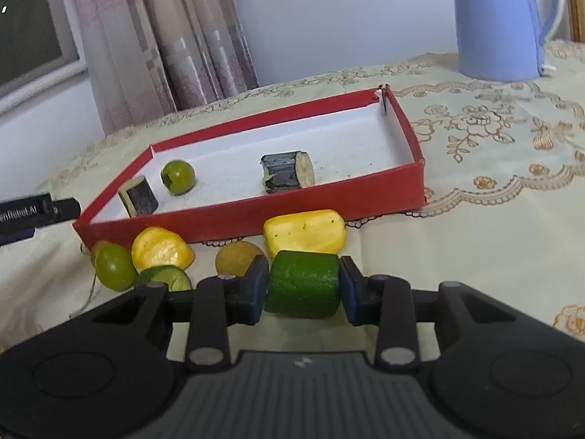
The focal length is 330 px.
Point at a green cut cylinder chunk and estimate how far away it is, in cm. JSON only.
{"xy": [303, 284], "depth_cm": 12.4}
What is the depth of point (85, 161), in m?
0.595
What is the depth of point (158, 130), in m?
0.608
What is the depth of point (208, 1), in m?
1.046
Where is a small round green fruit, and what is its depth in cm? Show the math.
Pixel: (177, 176)
Edges: (172, 160), (185, 194)
Span in pixels = sqrt((185 - 172)**2 + (194 - 160)**2) = 36 px
True span ~ 3.7 cm
Distance = focal length * true span / span in pixels = 330 * 3.7 / 36 = 33.9 cm
